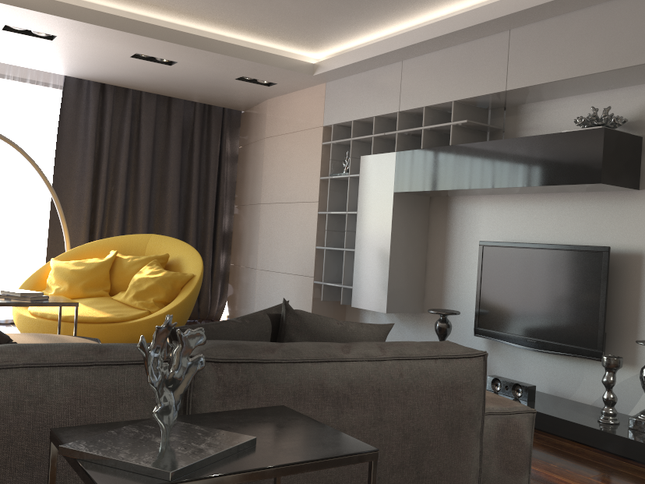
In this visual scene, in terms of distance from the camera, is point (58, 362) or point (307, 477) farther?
point (307, 477)

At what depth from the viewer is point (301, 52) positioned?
6.11m

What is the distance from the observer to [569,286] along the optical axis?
13.8 feet

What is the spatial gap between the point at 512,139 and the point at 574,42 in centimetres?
70

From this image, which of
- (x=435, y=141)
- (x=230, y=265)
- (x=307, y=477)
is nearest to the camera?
(x=307, y=477)

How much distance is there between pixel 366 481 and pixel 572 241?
2.80m

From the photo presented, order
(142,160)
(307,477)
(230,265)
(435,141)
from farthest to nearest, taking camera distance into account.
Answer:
1. (230,265)
2. (142,160)
3. (435,141)
4. (307,477)

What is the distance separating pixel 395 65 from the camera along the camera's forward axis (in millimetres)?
5467

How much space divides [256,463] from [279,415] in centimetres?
39

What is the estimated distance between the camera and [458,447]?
7.47ft

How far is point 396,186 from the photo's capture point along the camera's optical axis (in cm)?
537

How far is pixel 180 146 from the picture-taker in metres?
7.83

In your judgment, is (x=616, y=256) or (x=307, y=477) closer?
(x=307, y=477)

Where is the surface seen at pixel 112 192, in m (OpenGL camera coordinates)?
(-2.22, 0.53, -7.51)

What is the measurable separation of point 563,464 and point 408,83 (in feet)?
10.2

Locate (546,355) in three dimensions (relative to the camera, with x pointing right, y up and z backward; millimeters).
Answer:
(1504, -760, -4495)

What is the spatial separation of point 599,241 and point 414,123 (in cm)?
189

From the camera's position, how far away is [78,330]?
5218mm

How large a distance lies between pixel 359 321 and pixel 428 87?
2.32 m

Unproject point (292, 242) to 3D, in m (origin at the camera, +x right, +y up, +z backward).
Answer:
(-0.29, -0.01, -6.73)

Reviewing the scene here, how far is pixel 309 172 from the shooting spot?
21.4 feet

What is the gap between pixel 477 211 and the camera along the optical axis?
5.12 meters

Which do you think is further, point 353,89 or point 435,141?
point 353,89
